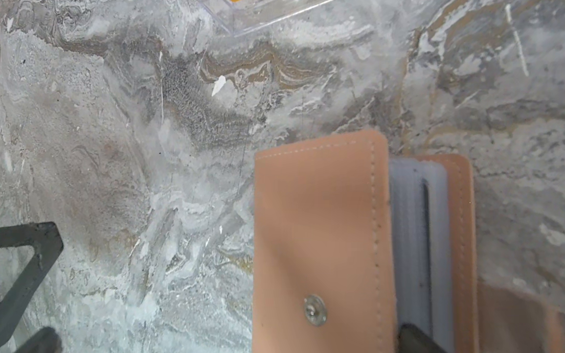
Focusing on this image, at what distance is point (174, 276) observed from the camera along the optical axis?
20.4 centimetres

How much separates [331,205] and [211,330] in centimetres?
11.3

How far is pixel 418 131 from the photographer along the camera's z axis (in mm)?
147

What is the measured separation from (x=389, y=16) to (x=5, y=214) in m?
0.400

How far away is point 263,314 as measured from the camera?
0.137 m

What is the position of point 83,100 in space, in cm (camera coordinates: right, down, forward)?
(-17.4, -6.2, 27.2)

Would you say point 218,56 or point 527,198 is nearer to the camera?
point 527,198

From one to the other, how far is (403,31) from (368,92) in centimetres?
2.7

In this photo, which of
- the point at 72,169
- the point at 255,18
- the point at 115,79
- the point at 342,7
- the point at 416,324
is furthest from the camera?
the point at 72,169

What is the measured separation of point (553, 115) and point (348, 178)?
7.2cm

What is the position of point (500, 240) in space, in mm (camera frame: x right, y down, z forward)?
(72, 20, 133)

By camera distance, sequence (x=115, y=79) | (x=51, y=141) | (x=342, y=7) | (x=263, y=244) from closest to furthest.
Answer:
(x=263, y=244)
(x=342, y=7)
(x=115, y=79)
(x=51, y=141)

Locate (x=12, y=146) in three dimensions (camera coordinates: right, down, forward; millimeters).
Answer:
(-302, -30, 340)

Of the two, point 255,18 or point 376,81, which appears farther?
point 255,18

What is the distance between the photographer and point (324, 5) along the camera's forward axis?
6.69 inches

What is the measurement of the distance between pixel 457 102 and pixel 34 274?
0.672 feet

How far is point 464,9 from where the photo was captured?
0.465 ft

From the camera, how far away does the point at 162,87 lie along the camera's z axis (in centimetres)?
22.3

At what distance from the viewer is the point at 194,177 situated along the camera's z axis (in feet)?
0.665

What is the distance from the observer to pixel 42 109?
1.018ft

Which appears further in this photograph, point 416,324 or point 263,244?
point 263,244

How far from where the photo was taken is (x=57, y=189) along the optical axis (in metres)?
0.281

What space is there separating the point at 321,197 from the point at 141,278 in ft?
0.505
